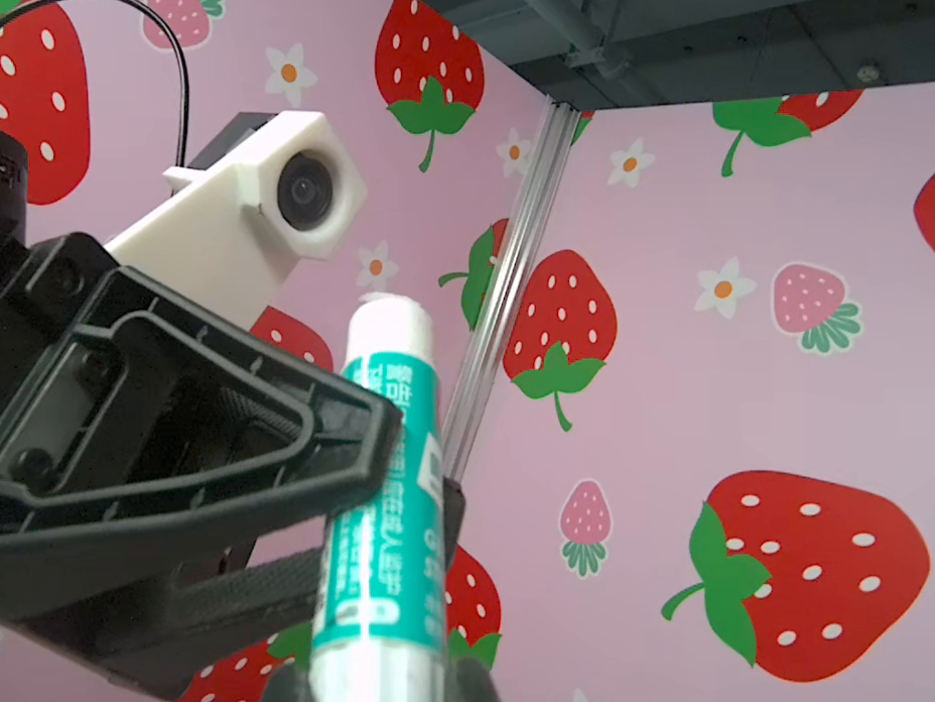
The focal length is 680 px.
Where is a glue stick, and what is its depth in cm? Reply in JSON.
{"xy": [381, 590], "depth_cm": 9.8}
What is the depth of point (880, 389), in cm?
55.4
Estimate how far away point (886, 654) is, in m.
0.502
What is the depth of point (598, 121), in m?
0.871
